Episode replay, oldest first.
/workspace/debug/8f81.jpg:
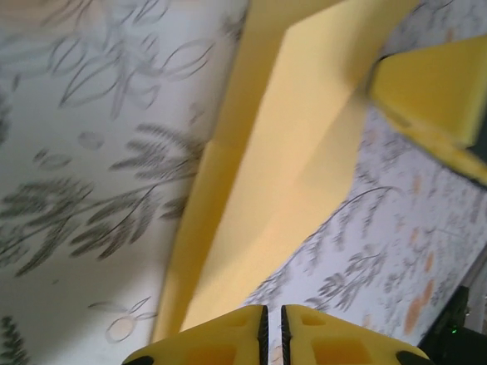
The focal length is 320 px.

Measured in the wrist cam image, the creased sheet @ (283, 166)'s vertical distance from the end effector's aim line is 2.4 cm up.
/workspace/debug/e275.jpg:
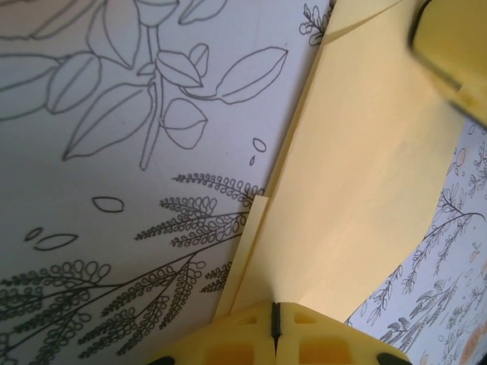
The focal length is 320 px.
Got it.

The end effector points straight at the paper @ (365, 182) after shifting 3.0 cm to the right and 3.0 cm up.
